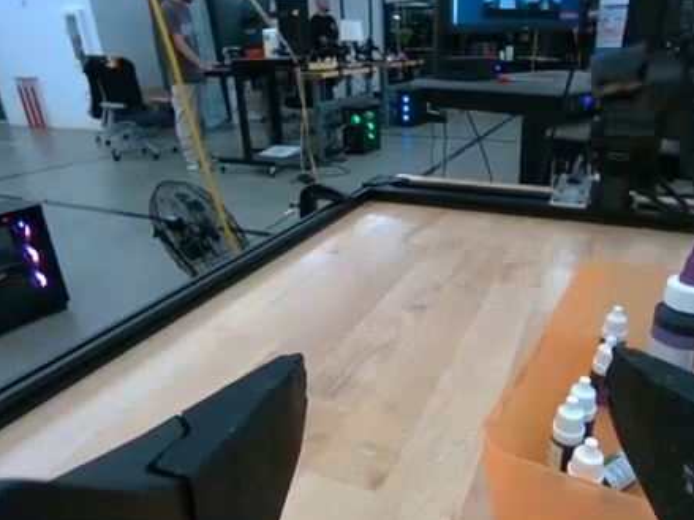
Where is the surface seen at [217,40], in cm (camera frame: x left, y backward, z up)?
(90.2, -378.8, 155.6)

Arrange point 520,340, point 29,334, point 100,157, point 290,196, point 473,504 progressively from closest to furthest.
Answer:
point 473,504 < point 520,340 < point 29,334 < point 290,196 < point 100,157

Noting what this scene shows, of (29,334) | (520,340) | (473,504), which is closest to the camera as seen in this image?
(473,504)

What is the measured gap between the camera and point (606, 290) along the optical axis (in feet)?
1.276

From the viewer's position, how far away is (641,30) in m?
0.562

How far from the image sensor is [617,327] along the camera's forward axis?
35.5 centimetres

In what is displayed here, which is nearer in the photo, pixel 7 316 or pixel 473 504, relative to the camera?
pixel 473 504

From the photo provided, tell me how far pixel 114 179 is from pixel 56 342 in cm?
252.2

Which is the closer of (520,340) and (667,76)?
(667,76)

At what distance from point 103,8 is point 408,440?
5.615 m

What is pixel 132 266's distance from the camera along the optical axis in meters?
2.606

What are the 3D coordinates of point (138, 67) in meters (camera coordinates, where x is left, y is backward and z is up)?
(1.988, -5.232, 1.859)

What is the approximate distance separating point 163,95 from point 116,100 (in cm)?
48.8

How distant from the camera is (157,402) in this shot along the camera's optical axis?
383 millimetres

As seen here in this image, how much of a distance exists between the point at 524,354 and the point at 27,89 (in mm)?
6141

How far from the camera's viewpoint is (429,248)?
24.49 inches

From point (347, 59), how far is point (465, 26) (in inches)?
132.30

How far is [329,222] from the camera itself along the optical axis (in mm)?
726

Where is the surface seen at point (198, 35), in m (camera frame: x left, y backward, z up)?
(1.042, -3.827, 1.600)

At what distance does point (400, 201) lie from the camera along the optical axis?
2.640ft

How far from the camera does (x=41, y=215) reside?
2156 millimetres

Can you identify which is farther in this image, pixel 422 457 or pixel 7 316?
pixel 7 316

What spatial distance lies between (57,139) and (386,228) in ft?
18.396
